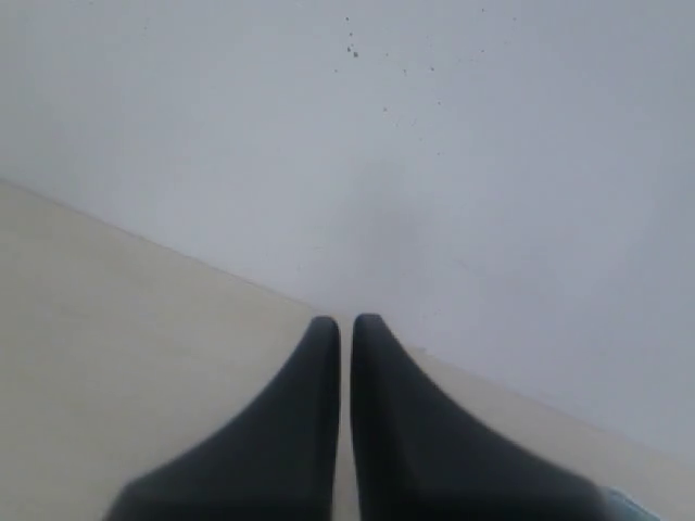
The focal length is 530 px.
The camera is separated from pixel (413, 458) by 0.062 m.
In this image, the depth of pixel (567, 448) is roughly 0.728 m.
From the camera's viewpoint, the farther of pixel (414, 313) and pixel (573, 25) is pixel (414, 313).
Measured from the camera, pixel (137, 439) is 0.388 m away.
Pixel (174, 417) and pixel (457, 325) differ in depth, and the closer of them is pixel (174, 417).
